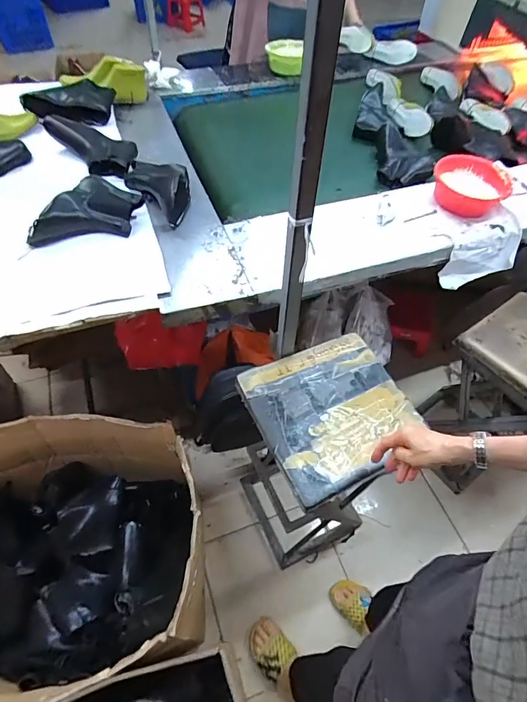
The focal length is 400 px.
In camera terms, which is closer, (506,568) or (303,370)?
(506,568)

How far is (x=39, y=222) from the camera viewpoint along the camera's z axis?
85.7 centimetres

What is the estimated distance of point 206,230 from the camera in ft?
3.159

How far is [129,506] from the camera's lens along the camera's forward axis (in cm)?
108.5

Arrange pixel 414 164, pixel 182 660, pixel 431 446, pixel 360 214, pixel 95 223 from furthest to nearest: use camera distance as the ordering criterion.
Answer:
pixel 414 164, pixel 360 214, pixel 95 223, pixel 182 660, pixel 431 446

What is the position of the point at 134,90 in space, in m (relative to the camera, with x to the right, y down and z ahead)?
(-0.431, -0.871, 1.327)

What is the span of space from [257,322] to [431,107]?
1069mm

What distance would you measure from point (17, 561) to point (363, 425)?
95.9 cm

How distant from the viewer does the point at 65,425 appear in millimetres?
950

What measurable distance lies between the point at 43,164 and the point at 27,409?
91.6 cm

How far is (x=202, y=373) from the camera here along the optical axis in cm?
113.7

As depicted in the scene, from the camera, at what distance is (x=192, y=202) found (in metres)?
1.049

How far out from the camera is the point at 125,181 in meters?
1.020

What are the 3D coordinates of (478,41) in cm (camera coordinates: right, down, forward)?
(93.7, -135.0, 173.1)

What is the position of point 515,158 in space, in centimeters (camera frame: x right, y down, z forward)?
(76.8, -58.6, 121.0)

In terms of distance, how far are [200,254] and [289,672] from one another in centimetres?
108.8

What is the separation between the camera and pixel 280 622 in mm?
1159

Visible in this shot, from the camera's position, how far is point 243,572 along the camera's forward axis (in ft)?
4.015

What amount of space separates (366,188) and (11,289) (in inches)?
48.45

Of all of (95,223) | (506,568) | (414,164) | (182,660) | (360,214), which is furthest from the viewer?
(414,164)

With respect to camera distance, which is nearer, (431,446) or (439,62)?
(431,446)

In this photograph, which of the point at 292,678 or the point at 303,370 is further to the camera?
the point at 292,678

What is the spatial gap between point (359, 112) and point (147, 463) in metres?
1.290
